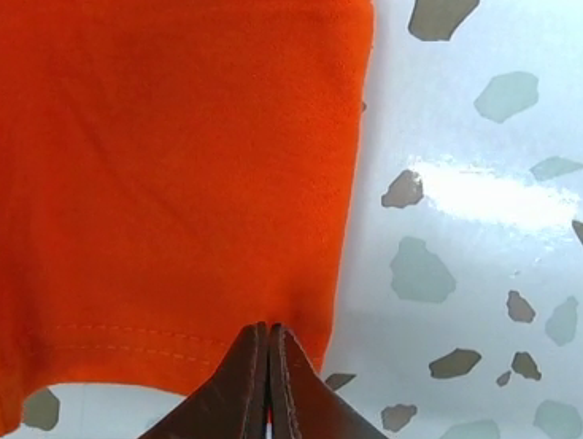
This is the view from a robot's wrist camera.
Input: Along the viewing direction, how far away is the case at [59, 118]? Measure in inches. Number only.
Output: not in the image
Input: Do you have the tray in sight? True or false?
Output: false
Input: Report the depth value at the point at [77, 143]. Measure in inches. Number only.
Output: 6.0
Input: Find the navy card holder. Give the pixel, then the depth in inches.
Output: no navy card holder in this image
